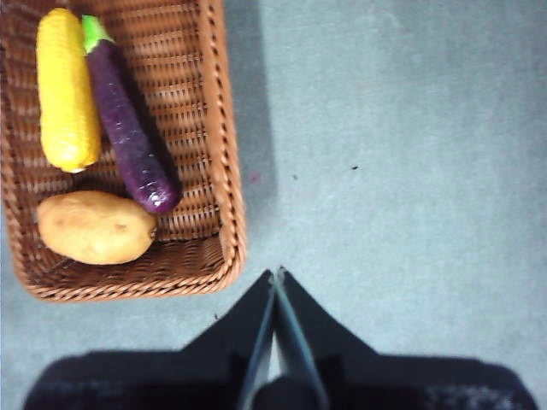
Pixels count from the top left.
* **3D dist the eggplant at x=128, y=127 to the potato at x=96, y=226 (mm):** 81
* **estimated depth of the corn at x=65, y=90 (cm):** 30
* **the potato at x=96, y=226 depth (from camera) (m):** 0.30
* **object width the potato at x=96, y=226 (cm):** 6
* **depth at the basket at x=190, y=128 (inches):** 14
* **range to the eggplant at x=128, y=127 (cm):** 30
